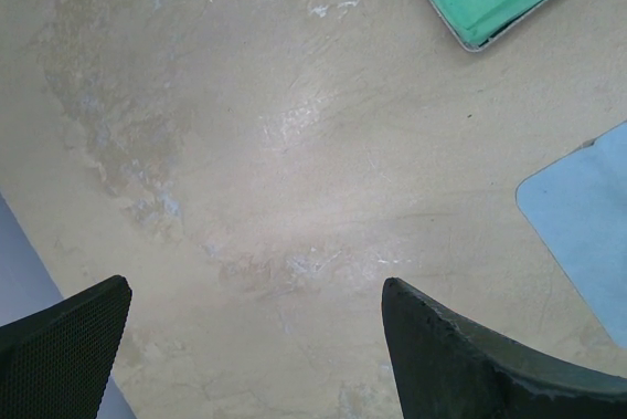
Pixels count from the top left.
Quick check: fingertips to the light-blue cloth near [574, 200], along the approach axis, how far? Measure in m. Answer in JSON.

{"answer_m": 0.093}

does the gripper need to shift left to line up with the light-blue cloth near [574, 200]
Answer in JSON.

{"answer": false}

